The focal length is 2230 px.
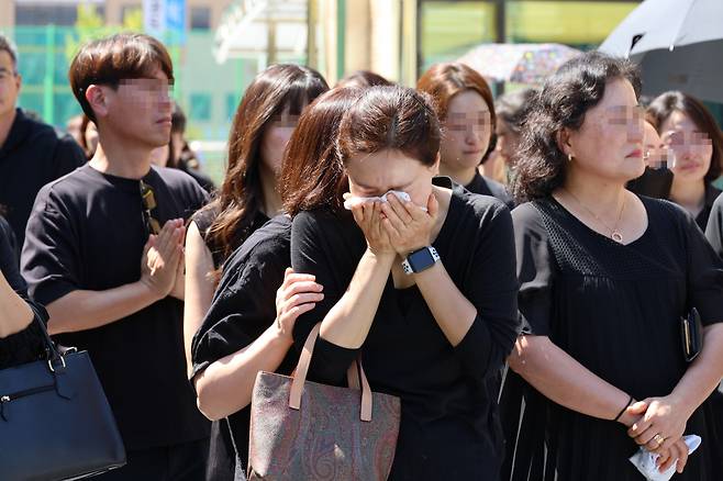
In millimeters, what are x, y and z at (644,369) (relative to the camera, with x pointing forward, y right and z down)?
(6674, 846, 386)

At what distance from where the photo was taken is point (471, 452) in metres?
5.45

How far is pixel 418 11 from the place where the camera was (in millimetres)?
22788

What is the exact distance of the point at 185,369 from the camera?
8.10 m

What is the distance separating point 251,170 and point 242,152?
8 cm

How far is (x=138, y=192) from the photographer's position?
8190 millimetres

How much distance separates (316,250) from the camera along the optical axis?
5561mm

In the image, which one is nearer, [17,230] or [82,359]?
[82,359]

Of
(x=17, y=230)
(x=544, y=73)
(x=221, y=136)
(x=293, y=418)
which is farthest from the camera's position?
(x=221, y=136)

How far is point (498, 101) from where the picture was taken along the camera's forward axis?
14.5m

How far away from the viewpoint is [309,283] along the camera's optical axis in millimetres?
5429

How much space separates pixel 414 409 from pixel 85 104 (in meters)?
3.53

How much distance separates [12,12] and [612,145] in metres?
62.1

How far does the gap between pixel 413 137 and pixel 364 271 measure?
347mm

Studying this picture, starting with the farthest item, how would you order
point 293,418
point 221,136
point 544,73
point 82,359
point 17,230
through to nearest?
1. point 221,136
2. point 544,73
3. point 17,230
4. point 82,359
5. point 293,418

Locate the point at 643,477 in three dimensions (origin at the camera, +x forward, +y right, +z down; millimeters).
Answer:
(6666, 842, 707)

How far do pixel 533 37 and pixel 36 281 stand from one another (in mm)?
16200

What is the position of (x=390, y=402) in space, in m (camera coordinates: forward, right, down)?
(5.33, 0.07, 0.39)

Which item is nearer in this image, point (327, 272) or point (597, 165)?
point (327, 272)

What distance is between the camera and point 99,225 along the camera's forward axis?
7.92 meters

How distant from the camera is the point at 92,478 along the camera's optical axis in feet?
25.7

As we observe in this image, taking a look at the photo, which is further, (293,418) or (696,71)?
(696,71)

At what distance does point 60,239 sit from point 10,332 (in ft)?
5.22
